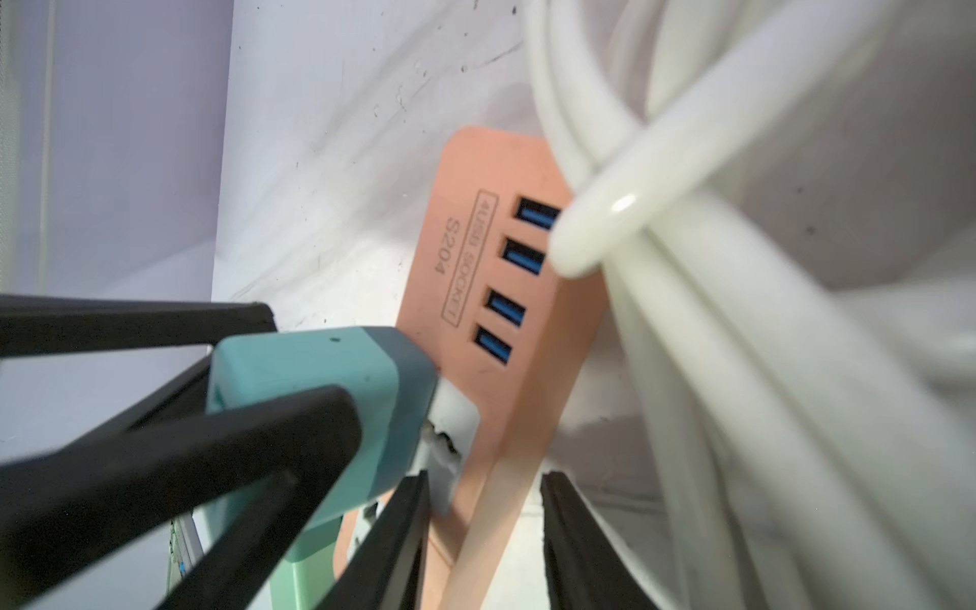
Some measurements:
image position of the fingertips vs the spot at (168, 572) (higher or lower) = Higher
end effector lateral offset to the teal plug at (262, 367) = Left by 4.6 centimeters
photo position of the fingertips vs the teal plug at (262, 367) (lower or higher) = Lower
